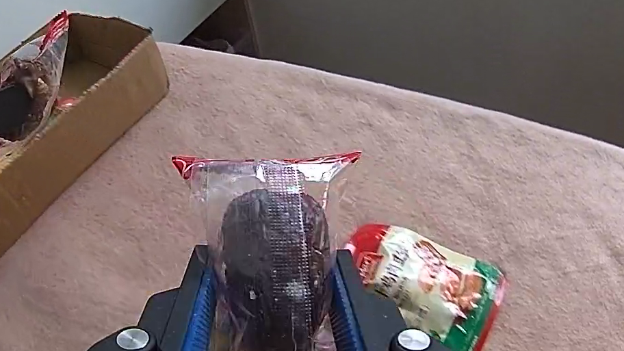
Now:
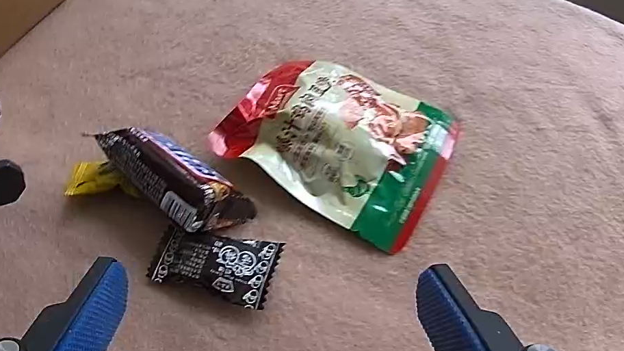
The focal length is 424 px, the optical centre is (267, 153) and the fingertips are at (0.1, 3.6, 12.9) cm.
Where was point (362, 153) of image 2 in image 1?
[435, 313]
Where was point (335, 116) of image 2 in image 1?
[414, 283]
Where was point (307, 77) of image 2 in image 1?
[388, 246]
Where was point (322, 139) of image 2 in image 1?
[405, 304]
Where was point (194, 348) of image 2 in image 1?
out of view
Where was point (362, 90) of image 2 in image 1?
[432, 256]
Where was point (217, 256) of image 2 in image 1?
out of view
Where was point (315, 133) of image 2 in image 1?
[399, 299]
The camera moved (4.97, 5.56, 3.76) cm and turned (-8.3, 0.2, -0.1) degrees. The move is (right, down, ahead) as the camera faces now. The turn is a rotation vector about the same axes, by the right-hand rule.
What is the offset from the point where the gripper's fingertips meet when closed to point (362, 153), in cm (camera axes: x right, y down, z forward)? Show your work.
In image 1: (435, 313)
Lens distortion: too large to triangulate
Estimated depth ≈ 17.4 cm
Right of the camera = (x - centre x) * depth / focal length = (362 - 267) * 17.4 / 424 = 3.9 cm
Down from the camera = (y - centre y) * depth / focal length = (153 - 153) * 17.4 / 424 = 0.0 cm
Offset = (right, down, depth) - fingertips = (3.9, 0.0, 17.4) - (0.1, 3.6, 12.9) = (3.8, -3.6, 4.5) cm
Between the fingers? no
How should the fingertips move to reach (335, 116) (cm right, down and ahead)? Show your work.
In image 1: (414, 283)
Lens distortion: too large to triangulate
Estimated depth ≈ 18.1 cm
Right of the camera = (x - centre x) * depth / focal length = (335 - 267) * 18.1 / 424 = 2.9 cm
Down from the camera = (y - centre y) * depth / focal length = (116 - 153) * 18.1 / 424 = -1.6 cm
Offset = (right, down, depth) - fingertips = (2.9, -1.6, 18.1) - (0.1, 3.6, 12.9) = (2.8, -5.2, 5.2) cm
Between the fingers? no
